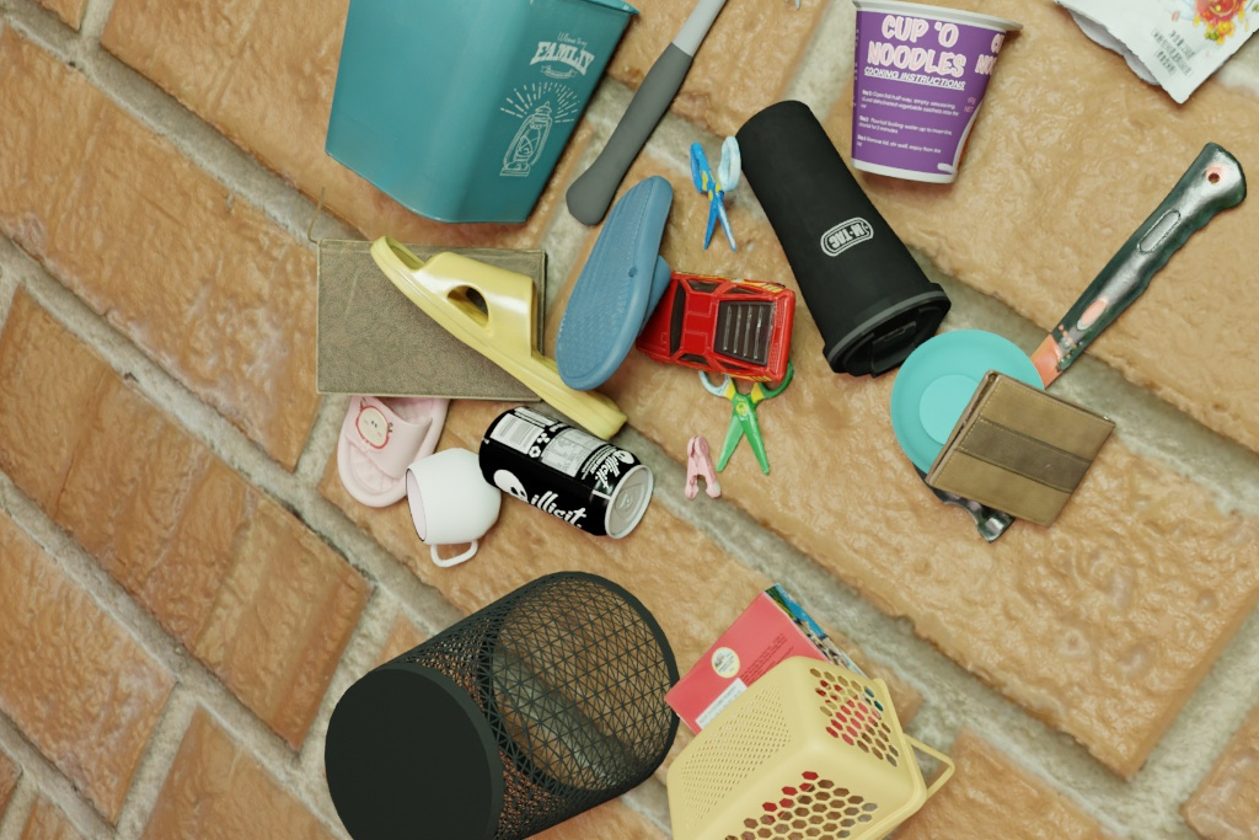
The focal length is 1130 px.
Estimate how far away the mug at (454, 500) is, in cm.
107.5
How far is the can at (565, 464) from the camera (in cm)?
102.1
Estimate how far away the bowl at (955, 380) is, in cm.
85.6
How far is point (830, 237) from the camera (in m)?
0.848
